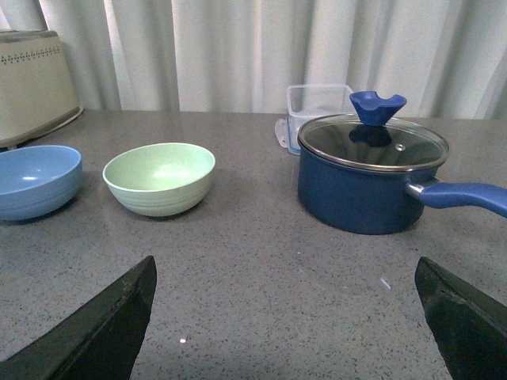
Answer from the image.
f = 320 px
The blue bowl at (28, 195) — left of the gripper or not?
yes
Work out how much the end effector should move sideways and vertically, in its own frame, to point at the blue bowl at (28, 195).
Move 25.6 centimetres to the left and 10.4 centimetres down.
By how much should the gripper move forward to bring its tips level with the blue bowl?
Around 22.0 centimetres to go.
